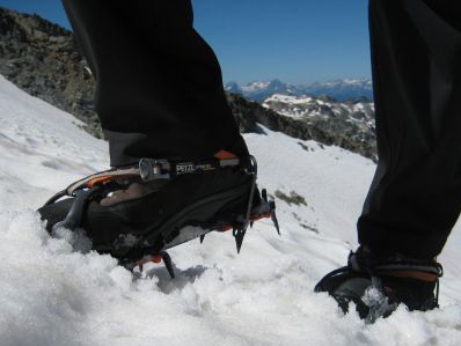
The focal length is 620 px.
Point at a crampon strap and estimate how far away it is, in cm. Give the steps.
Pixel: (155, 171)
Edge pixels: (46, 201), (253, 157)
Apparent size = √((253 − 46)² + (201 − 157)²) = 212 px
True size ≈ 27.6 cm
Depth = focal length × true size / apparent size = 620 × 27.6 / 212 = 80.7 cm
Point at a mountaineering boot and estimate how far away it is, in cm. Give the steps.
Pixel: (159, 204)
Edge pixels: (43, 218), (263, 192)
Apparent size = √((263 − 43)² + (218 − 192)²) = 222 px
True size ≈ 29.2 cm
Depth = focal length × true size / apparent size = 620 × 29.2 / 222 = 81.5 cm
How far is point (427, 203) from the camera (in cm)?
89.3
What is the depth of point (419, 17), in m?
0.830
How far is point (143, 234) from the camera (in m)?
0.805
